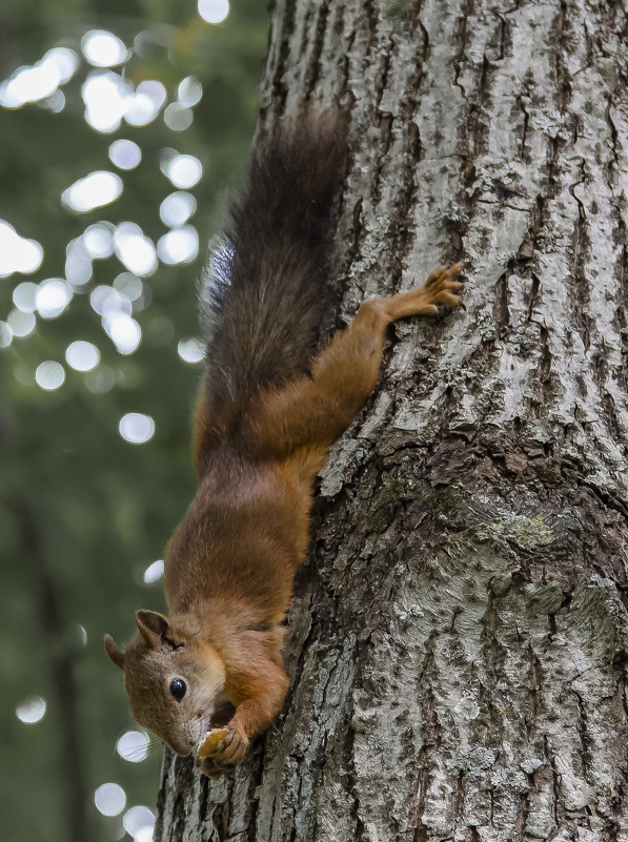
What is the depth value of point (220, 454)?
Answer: approx. 778 mm
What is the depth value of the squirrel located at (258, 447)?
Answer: approx. 769 mm
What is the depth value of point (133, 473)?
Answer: approx. 1051 mm
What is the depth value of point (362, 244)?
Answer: approx. 726 mm
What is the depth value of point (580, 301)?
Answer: approx. 679 mm
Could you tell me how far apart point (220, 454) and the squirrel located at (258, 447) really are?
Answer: approx. 23 mm
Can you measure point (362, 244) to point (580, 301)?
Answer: approx. 116 mm
